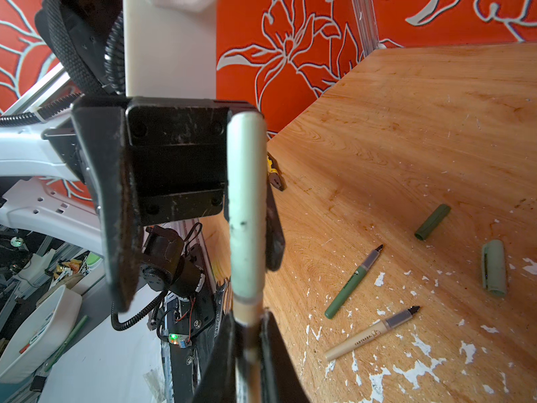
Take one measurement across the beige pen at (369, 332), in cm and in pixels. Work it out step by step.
True size ≈ 12.1 cm
Edges: (326, 356), (419, 307)
Size in pixels = √((419 - 326)² + (356 - 307)²) = 105 px
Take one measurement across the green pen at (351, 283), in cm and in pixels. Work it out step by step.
True size ≈ 12.3 cm
Edges: (326, 317), (381, 244)
Size in pixels = √((381 - 326)² + (317 - 244)²) = 91 px
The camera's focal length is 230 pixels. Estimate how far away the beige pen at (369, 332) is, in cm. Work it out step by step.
Distance = focal length × true size / size in pixels = 230 × 12.1 / 105 = 26.5 cm
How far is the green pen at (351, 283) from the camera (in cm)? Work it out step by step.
Distance = focal length × true size / size in pixels = 230 × 12.3 / 91 = 31.1 cm
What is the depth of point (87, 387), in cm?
46.8
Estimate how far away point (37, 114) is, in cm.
22.3
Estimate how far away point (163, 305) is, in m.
0.482
